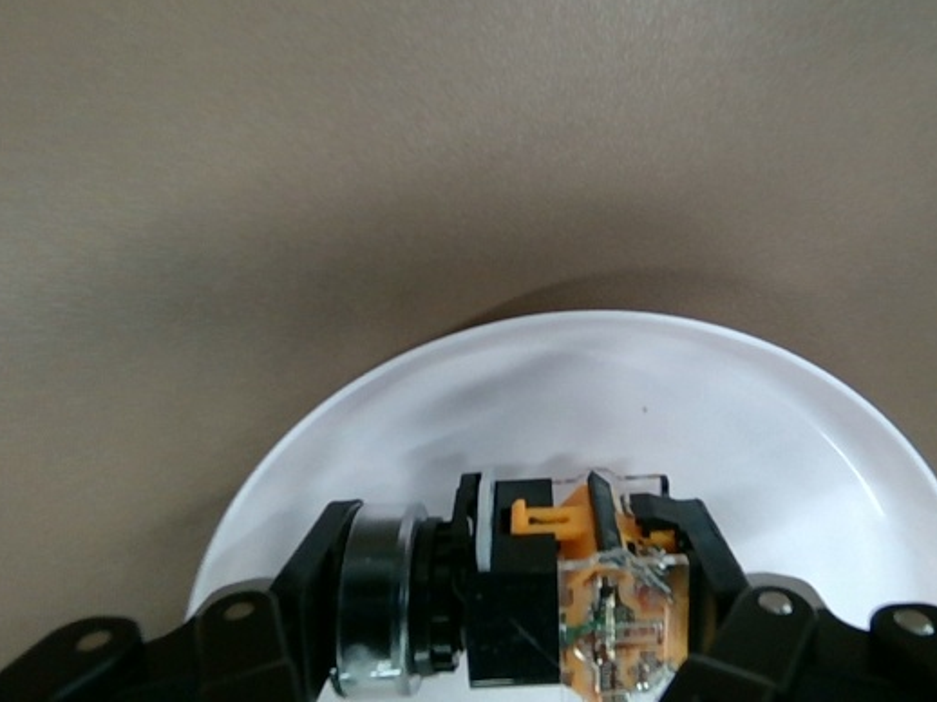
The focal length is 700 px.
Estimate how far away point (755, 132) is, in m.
0.16
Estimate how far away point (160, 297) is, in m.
0.16
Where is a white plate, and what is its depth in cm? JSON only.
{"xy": [818, 494], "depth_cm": 16.9}
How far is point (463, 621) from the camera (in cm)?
12.7
